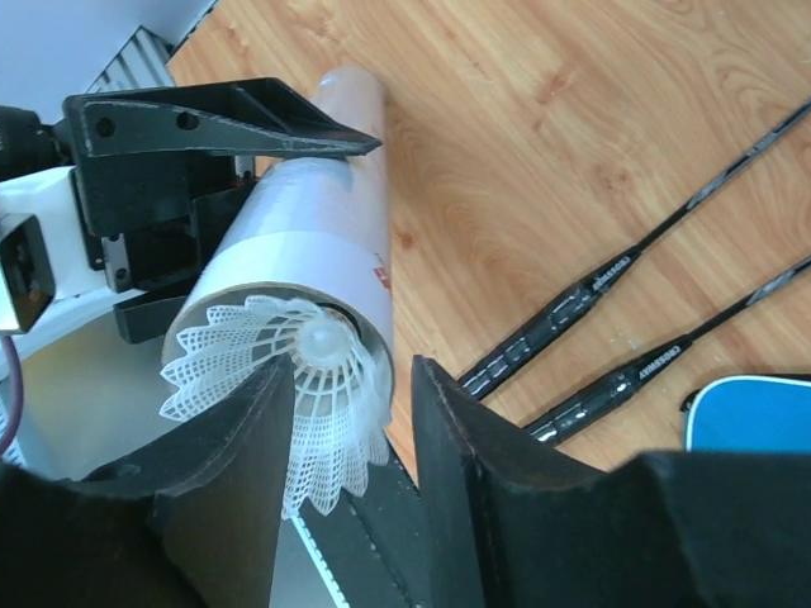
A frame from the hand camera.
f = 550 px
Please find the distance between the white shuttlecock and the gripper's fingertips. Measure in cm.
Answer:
2.4
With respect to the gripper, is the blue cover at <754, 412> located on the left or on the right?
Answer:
right
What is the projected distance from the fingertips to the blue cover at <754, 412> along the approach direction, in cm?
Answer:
8.8
